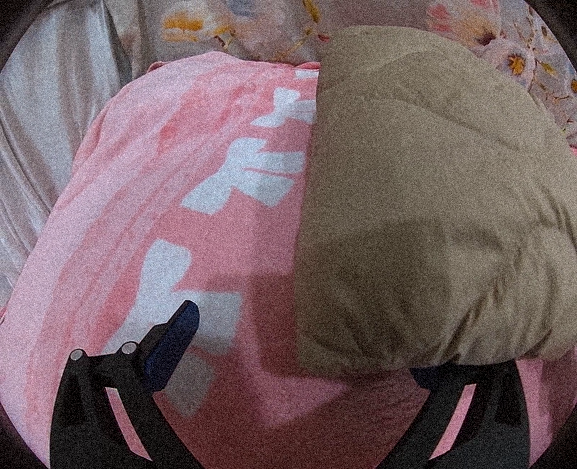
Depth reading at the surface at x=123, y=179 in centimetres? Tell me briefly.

It's about 24.3 centimeters away.

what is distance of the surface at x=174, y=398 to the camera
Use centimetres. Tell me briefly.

10.5 centimeters from the camera.

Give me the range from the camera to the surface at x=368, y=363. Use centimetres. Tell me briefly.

About 7.4 centimeters.

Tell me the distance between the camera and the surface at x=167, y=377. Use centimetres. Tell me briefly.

Depth: 6.7 centimeters.

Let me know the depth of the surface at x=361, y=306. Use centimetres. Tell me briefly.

7.3 centimeters or so.

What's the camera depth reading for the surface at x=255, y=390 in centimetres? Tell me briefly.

Estimated at 10.8 centimeters.

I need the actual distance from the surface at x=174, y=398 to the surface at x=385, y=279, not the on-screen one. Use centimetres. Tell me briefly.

Around 14.9 centimeters, point to point.

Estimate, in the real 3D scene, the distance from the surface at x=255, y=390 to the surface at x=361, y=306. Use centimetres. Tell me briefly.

Roughly 8.8 centimeters in a straight line.

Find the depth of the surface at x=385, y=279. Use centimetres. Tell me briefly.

Somewhere near 6.7 centimeters.

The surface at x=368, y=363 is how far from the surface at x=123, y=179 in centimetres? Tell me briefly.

Around 34.0 centimeters, point to point.

